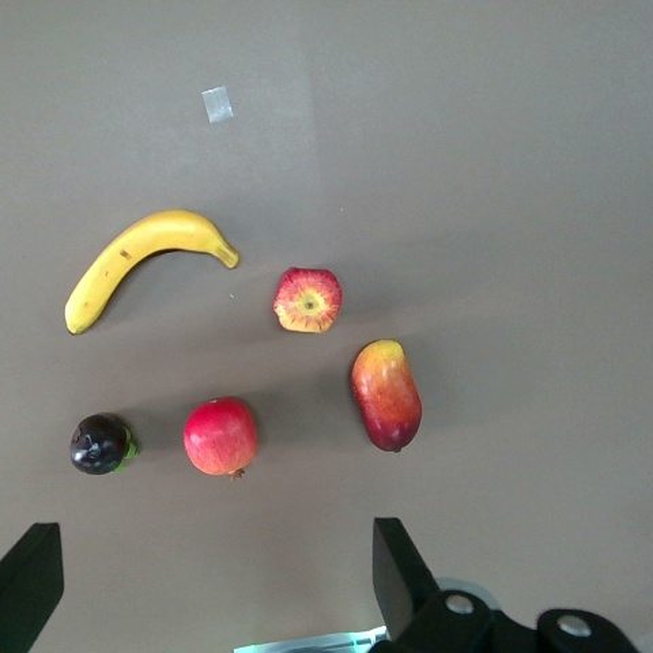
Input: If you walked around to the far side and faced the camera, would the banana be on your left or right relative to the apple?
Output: Right
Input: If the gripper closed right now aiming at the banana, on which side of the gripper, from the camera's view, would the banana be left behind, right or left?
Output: Left
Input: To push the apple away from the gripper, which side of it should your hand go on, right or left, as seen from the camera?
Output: Left
